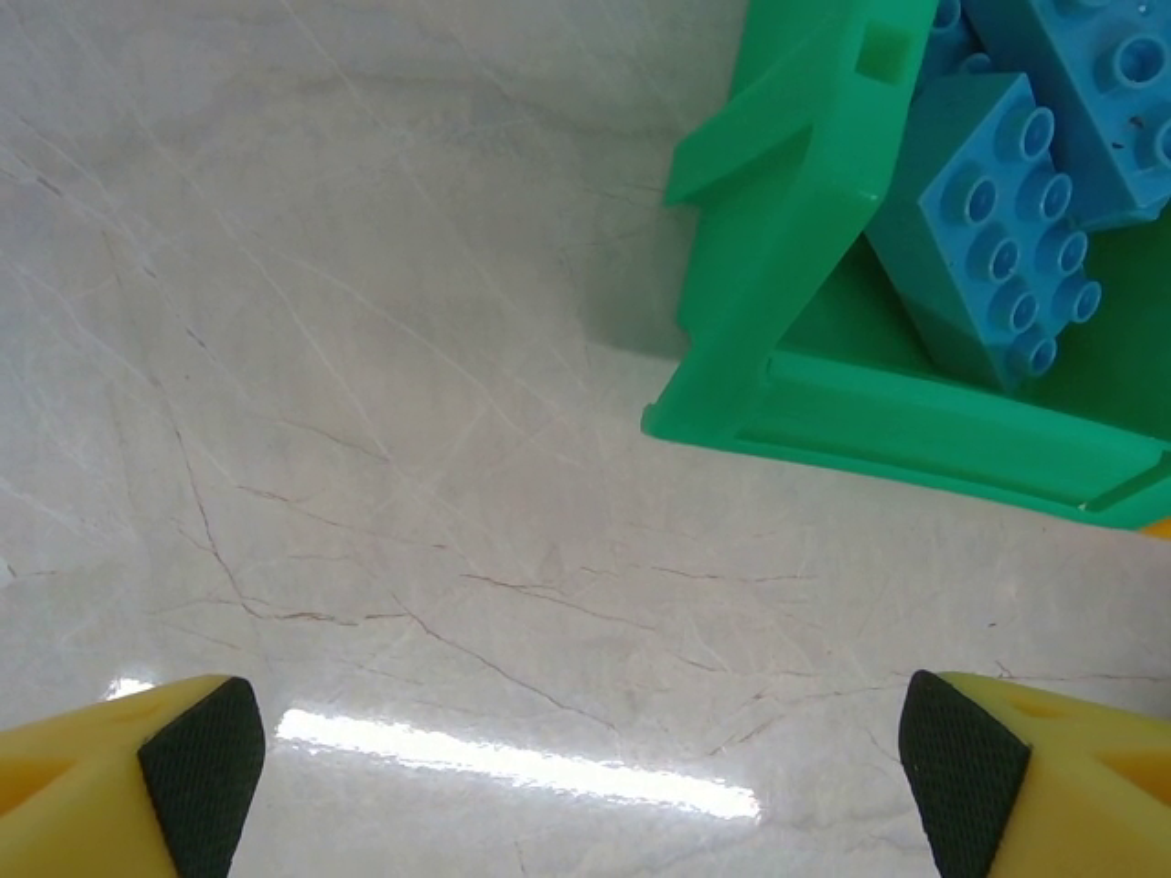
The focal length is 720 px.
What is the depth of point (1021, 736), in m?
0.07
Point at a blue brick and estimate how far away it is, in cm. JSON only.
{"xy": [954, 46], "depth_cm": 14.7}
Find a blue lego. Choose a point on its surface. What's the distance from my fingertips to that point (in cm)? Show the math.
Where the fingertips would meet: at (581, 713), depth ~ 9.3 cm
Blue lego: at (977, 246), depth ~ 13.9 cm
Ahead = object depth - fingertip depth = 13.9 - 9.3 = 4.6 cm
Right of the fingertips ~ 7.8 cm
Down from the fingertips ~ -7.3 cm
Total distance = sqrt(ahead**2 + right**2 + down**2) = sqrt(4.6**2 + 7.8**2 + (-7.3)**2) = 11.6 cm
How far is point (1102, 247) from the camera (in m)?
0.17
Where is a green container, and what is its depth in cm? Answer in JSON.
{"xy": [807, 366], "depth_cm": 12.9}
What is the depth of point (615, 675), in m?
0.18
